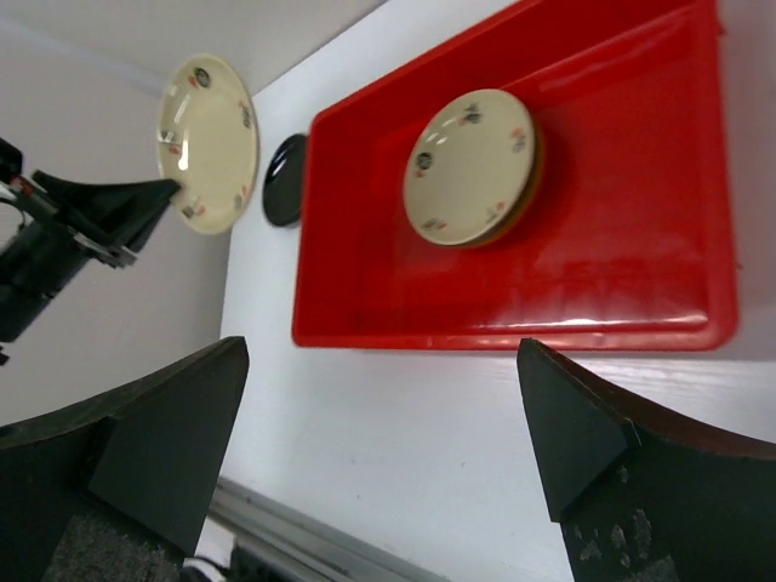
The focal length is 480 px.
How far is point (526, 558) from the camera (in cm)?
39.7
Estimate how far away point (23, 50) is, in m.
0.751
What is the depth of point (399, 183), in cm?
57.4
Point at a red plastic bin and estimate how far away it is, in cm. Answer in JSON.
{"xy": [618, 261], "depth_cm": 37.6}
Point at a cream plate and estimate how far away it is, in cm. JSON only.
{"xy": [209, 132], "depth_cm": 43.0}
